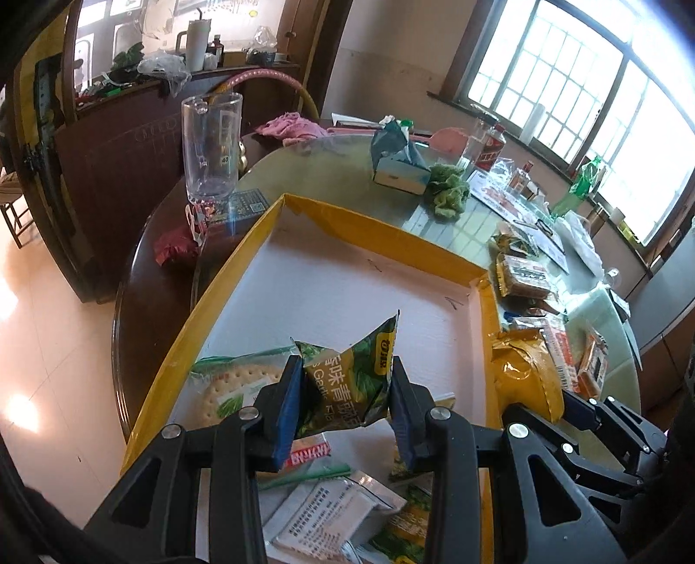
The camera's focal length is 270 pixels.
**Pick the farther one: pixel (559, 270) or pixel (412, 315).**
pixel (559, 270)

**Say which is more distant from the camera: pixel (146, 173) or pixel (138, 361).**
pixel (146, 173)

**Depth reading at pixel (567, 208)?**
62.5 cm

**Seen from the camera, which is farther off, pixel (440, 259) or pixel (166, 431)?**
pixel (440, 259)

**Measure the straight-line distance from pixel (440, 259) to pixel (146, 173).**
110.6 cm

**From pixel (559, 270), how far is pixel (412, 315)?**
45.2 cm

